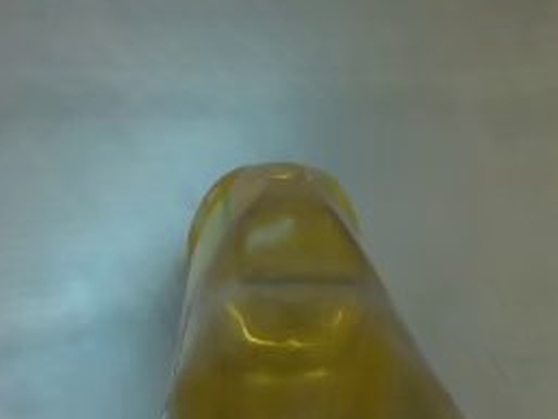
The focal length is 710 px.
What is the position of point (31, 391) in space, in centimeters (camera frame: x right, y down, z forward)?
(-10.7, 8.0, 31.3)

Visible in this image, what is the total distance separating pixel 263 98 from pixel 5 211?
12.7cm

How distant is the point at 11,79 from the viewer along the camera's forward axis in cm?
32.8

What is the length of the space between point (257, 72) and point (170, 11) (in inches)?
1.95

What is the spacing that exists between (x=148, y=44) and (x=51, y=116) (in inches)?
2.18

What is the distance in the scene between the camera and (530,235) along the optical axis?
13.62 inches

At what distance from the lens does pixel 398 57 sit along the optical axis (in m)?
0.349

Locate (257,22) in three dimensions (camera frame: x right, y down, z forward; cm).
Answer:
(-1.0, -9.0, 34.3)

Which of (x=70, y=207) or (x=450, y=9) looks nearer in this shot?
(x=70, y=207)

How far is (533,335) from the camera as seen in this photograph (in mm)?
340

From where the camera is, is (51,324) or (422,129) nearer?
(51,324)

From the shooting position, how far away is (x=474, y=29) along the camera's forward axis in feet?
1.165

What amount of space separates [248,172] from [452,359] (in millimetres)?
133

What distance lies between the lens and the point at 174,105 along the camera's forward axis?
0.334 metres

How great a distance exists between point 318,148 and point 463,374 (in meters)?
0.130

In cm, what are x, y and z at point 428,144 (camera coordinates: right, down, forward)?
(7.5, -3.2, 34.5)

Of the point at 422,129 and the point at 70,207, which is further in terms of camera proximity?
the point at 422,129

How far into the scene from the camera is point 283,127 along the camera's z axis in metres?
0.339

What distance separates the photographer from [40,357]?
31.5cm

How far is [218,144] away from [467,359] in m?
0.158

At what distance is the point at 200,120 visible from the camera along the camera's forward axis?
33.5 centimetres
